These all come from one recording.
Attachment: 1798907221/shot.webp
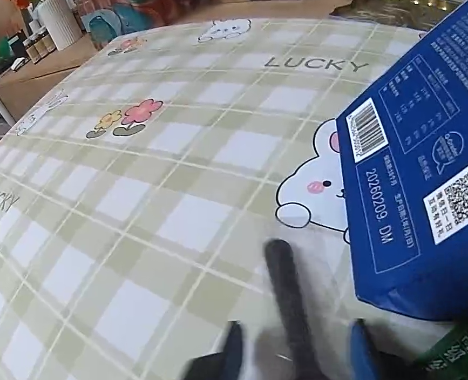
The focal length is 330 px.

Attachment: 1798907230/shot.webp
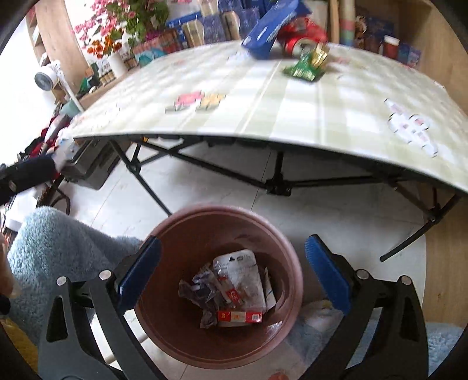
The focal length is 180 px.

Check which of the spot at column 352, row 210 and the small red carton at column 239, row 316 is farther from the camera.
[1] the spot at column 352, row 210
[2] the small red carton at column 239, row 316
[1]
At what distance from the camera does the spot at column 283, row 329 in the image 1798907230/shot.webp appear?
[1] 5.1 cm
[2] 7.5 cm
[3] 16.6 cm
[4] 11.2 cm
[3]
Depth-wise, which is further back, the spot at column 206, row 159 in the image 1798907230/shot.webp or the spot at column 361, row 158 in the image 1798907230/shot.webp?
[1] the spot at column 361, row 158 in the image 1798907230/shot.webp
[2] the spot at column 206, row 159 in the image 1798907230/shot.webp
[2]
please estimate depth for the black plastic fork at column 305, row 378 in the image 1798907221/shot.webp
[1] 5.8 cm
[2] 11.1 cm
[2]
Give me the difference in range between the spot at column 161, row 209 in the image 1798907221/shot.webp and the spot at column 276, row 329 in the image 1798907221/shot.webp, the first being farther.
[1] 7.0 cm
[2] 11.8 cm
[1]
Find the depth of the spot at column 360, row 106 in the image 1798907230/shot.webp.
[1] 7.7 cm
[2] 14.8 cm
[2]
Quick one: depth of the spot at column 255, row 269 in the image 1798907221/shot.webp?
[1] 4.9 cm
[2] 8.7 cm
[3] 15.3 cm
[3]
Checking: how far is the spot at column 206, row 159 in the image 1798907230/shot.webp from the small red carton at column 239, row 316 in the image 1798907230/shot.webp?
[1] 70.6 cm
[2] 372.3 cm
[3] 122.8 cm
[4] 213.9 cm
[1]
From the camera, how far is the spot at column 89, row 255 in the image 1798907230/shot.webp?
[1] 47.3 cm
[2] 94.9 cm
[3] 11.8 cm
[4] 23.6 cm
[4]
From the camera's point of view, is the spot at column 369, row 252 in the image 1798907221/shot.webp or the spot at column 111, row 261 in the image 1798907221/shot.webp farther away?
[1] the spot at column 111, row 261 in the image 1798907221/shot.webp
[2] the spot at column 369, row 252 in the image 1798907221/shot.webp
[1]
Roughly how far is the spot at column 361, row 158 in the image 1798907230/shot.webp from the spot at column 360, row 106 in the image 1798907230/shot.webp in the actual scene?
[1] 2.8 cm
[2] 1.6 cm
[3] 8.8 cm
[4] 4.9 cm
[3]
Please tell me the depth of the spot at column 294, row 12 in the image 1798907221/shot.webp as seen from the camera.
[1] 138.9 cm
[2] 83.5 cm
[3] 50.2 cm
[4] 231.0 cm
[3]
